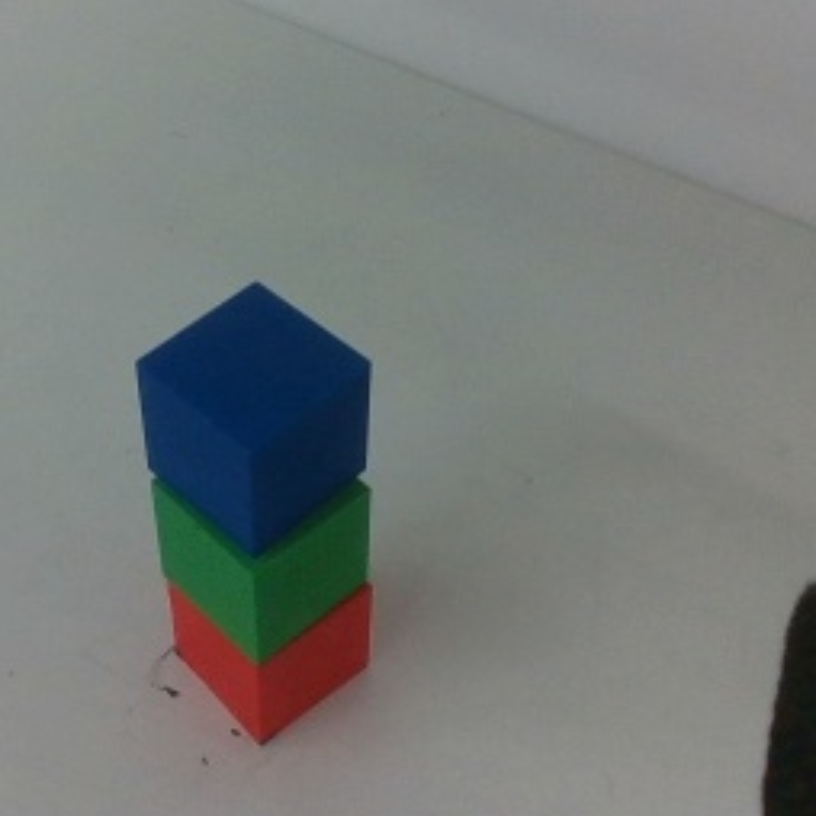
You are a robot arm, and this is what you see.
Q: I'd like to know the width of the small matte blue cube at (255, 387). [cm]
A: 7.1 cm
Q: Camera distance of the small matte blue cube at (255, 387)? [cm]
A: 41.4 cm
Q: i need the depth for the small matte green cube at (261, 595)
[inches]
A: 17.3 in
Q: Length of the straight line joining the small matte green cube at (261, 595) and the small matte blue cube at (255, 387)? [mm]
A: 70 mm
